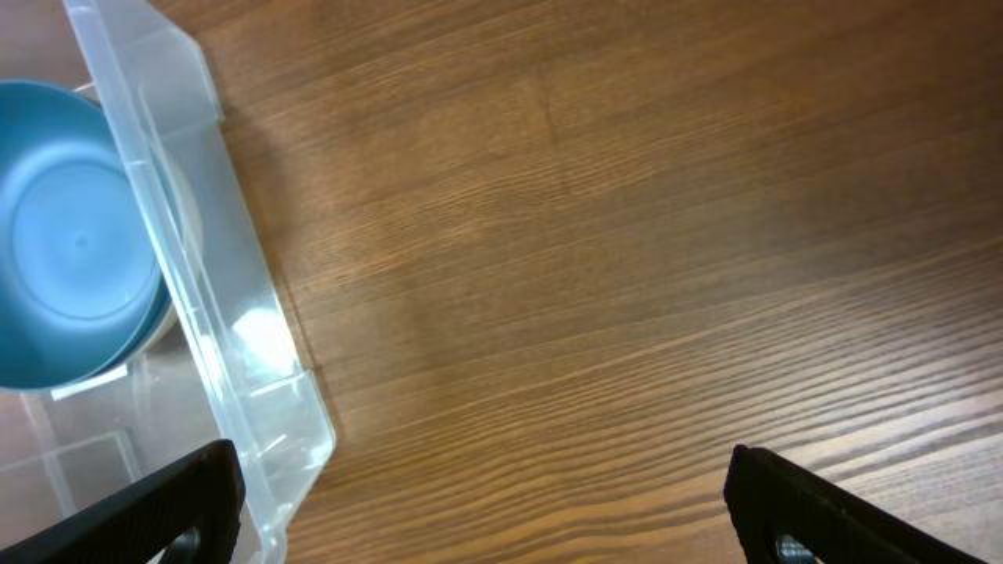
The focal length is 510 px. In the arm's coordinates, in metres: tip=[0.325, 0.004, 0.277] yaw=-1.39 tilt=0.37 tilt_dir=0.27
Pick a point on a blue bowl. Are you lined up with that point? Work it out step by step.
Blue bowl: at (82, 281)
Going straight down, the gripper lands at: (512, 304)
Gap right in the image ≈ -0.324 m
Gap up in the image ≈ 0.017 m
Image right, in the arm's axes = (cos(yaw), sin(yaw)) = (cos(-1.39), sin(-1.39)) = (0.180, -0.984)
Image up, in the arm's axes = (-sin(yaw), cos(yaw)) = (0.984, 0.180)
Move = gap right × image right + gap up × image up = -0.324 × (0.180, -0.984) + 0.017 × (0.984, 0.180) = (-0.042, 0.322) m
New position = tip + move = (0.325, 0.004) + (-0.042, 0.322) = (0.283, 0.326) m
Length of the move = √((-0.042)² + 0.322²) = 0.325 m
Lined up (within 0.02 m)? 0.325 ≥ 0.02, so no
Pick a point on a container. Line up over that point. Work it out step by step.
Container: at (217, 384)
Going straight down, the gripper lands at: (512, 304)
Gap right in the image ≈ -0.160 m
Gap up in the image ≈ -0.033 m
Image right, in the arm's axes = (cos(yaw), sin(yaw)) = (cos(-1.39), sin(-1.39)) = (0.180, -0.984)
Image up, in the arm's axes = (-sin(yaw), cos(yaw)) = (0.984, 0.180)
Move = gap right × image right + gap up × image up = -0.160 × (0.180, -0.984) + (-0.033) × (0.984, 0.180) = (-0.061, 0.151) m
New position = tip + move = (0.325, 0.004) + (-0.061, 0.151) = (0.264, 0.155) m
Length of the move = √((-0.061)² + 0.151²) = 0.163 m
Lined up before moving (within 0.02 m)? 0.163 ≥ 0.02, so no
